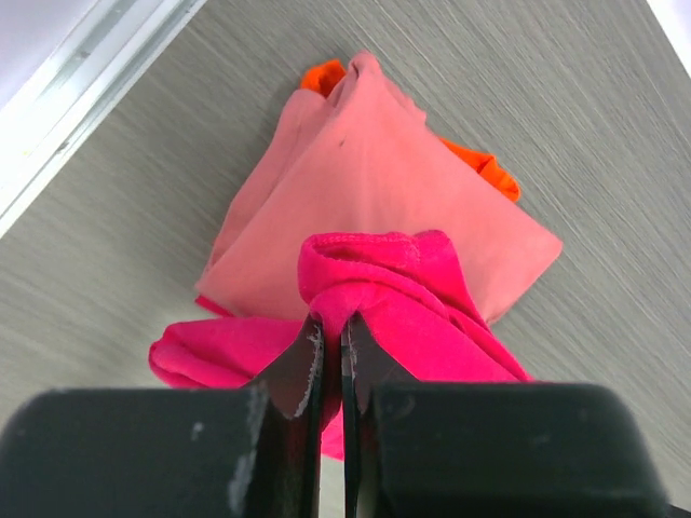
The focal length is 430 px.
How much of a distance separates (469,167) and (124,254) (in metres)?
0.28

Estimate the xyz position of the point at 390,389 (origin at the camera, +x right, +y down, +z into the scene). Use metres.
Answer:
(0.004, 0.010, 0.035)

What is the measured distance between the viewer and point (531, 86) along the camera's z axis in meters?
0.40

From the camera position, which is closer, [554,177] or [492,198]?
[492,198]

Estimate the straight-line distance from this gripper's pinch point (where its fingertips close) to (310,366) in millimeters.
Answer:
60

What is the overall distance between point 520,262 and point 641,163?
224mm

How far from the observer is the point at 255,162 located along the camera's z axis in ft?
1.13

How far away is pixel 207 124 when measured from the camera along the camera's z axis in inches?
12.88

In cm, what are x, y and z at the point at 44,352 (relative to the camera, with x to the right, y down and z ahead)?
(-23.5, 7.1, 32.7)

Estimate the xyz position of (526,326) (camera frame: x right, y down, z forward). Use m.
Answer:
(0.196, 0.071, 0.460)

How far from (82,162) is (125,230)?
0.06m

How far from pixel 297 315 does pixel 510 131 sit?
0.897ft

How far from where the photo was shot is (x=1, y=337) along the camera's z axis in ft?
1.04

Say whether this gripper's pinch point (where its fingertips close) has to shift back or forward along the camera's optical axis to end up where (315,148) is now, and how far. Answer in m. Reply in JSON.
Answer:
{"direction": "forward", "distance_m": 0.127}

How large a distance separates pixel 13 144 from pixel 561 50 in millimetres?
472

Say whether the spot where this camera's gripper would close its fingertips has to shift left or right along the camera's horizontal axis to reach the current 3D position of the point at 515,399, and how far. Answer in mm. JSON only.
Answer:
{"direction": "right", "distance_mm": 17}

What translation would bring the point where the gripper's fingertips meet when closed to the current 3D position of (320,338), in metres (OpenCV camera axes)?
(-0.003, 0.001, -0.041)

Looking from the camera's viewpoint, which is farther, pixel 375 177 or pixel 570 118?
pixel 570 118

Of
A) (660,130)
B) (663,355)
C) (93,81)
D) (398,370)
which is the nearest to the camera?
(398,370)

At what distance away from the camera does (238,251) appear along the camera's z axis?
272 millimetres

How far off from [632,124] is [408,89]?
26.3 cm

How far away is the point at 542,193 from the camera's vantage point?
43.1 cm

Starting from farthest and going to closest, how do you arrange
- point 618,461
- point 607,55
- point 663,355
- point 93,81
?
point 663,355 > point 607,55 > point 93,81 > point 618,461

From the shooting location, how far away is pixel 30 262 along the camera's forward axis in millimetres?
313

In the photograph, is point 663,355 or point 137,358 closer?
point 137,358

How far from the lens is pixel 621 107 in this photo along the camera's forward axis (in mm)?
439

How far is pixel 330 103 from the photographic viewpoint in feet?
0.96
